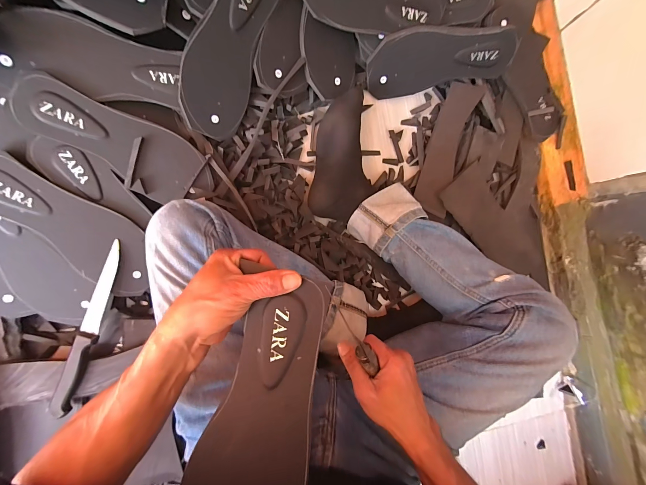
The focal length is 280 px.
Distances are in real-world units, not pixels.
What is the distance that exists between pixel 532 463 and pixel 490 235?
1.584 feet

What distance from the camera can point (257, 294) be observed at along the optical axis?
0.238m

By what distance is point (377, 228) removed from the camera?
1.491ft

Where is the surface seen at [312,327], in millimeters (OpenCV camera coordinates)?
(-10, 77, 249)

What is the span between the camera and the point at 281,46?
43.6cm

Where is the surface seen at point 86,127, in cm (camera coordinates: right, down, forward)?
(-32.2, -15.6, 37.4)

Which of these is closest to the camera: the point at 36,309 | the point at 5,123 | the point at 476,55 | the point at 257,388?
the point at 257,388

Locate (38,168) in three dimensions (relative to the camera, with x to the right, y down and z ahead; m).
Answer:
(-0.380, -0.098, 0.369)

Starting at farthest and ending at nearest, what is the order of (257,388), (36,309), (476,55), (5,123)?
1. (476,55)
2. (36,309)
3. (5,123)
4. (257,388)

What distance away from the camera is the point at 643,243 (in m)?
0.469

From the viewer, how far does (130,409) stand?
0.231 m

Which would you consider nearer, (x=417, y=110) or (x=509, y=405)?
(x=509, y=405)

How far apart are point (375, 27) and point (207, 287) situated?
48.8 cm

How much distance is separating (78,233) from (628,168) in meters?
0.871

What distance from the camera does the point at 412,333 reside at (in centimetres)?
44.8

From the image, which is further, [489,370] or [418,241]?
[418,241]

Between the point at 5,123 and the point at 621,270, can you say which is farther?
the point at 621,270

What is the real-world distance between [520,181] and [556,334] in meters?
0.315

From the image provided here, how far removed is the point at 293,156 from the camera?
0.520 metres

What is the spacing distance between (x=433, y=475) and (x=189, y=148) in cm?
51.3

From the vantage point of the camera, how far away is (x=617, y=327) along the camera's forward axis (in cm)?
52.3

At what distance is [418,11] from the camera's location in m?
0.454

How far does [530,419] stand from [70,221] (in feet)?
2.952
